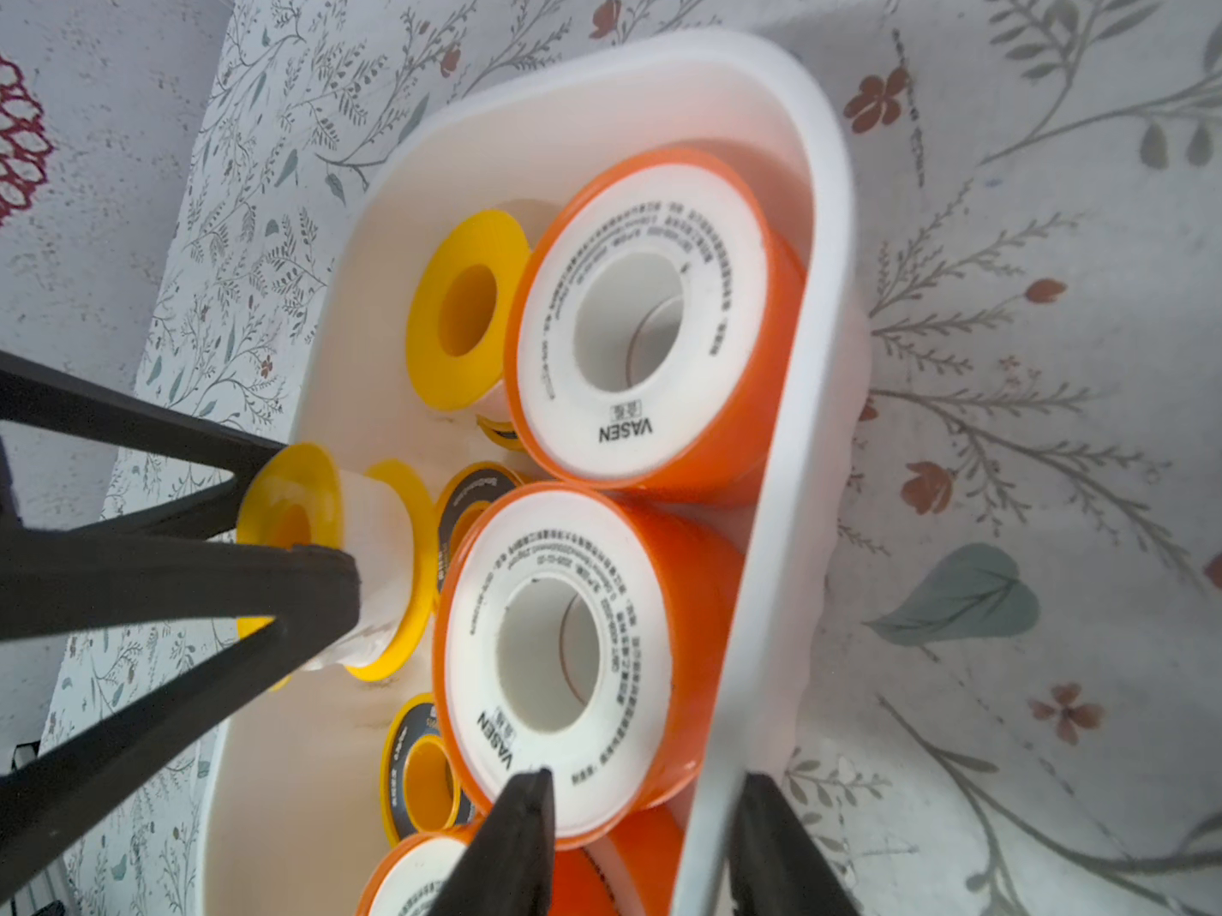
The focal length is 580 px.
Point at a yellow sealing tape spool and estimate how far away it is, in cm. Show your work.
Position in the image: (476, 269)
Edges: (441, 411), (485, 211)
Apparent size = √((485 - 441)² + (411 - 211)²) = 205 px
True size ≈ 5.8 cm
Depth = focal length × true size / apparent size = 580 × 5.8 / 205 = 16.4 cm
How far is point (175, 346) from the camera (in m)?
0.47
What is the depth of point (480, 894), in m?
0.07
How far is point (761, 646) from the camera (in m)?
0.09
